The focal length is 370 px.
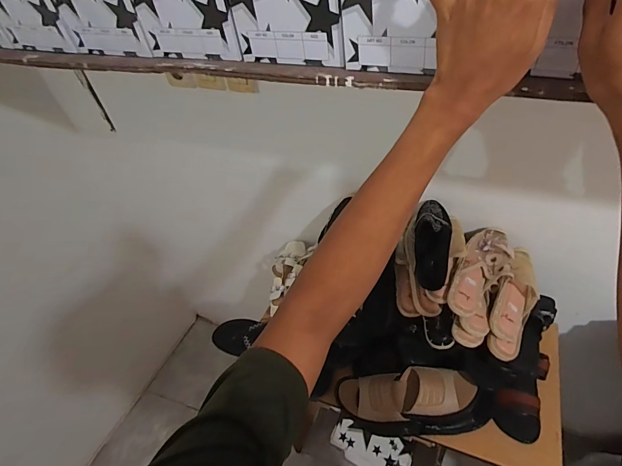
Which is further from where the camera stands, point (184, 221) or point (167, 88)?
point (184, 221)

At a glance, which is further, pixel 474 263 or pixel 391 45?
pixel 474 263

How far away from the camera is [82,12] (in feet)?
1.90

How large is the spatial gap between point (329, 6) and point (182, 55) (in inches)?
9.67

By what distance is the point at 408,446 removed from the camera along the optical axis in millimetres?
1216

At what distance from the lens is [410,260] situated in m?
0.82

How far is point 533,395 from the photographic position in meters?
0.80

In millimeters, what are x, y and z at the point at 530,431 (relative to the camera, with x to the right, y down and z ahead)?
(492, 445, 763)

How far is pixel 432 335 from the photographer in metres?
0.77

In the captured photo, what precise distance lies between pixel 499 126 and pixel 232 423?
0.78 metres

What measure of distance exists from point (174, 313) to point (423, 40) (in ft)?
6.53

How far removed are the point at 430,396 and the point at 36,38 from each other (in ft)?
3.22

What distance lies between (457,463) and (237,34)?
160.1 cm

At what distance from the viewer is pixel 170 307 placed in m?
2.04

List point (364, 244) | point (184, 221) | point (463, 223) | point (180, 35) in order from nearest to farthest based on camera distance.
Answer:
point (364, 244) < point (180, 35) < point (463, 223) < point (184, 221)

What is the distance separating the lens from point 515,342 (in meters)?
0.71

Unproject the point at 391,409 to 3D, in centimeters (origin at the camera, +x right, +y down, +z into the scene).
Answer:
(18.1, 39.0, 79.0)

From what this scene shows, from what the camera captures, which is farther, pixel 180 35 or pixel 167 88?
pixel 167 88

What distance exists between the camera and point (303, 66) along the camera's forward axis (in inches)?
18.28

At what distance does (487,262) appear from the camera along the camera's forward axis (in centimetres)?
77.2

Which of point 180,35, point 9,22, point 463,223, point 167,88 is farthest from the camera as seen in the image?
point 167,88

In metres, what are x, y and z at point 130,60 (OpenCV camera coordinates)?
(-0.263, -0.255, 0.575)

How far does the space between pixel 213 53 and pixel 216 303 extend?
1.81 meters
